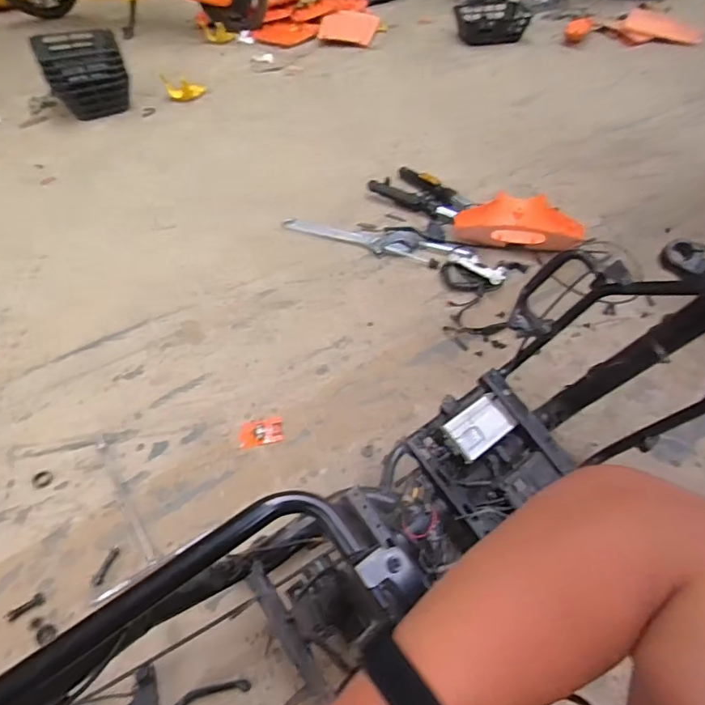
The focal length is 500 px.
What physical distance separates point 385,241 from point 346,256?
110 millimetres

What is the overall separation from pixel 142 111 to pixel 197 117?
9.35 inches

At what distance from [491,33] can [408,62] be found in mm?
467

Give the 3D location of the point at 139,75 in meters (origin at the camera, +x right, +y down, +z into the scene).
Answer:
(-0.910, -1.185, 2.128)

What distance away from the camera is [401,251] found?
1.23 m

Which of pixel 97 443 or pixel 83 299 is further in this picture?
pixel 83 299

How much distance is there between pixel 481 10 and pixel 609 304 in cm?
191.7

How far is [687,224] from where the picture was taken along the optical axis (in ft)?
4.35

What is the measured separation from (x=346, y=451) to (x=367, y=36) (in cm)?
222.0

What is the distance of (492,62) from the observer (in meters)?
2.17

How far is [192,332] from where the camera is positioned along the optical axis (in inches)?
43.19

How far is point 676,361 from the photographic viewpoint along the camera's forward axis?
0.98 meters

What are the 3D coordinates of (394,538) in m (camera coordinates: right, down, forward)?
(0.058, 0.256, 0.696)

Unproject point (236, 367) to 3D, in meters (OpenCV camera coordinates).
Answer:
(-0.236, 0.029, 1.030)

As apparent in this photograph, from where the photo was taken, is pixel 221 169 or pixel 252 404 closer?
pixel 252 404

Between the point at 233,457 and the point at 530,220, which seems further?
the point at 530,220

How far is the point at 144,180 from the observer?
4.947 ft

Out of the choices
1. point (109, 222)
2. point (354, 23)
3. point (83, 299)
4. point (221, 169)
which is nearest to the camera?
point (83, 299)

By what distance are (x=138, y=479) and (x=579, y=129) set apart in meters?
1.80

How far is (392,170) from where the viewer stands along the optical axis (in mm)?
1495

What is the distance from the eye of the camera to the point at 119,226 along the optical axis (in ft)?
4.39

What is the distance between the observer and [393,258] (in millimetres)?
1227

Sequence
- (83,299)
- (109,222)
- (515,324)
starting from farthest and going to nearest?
(109,222) → (83,299) → (515,324)
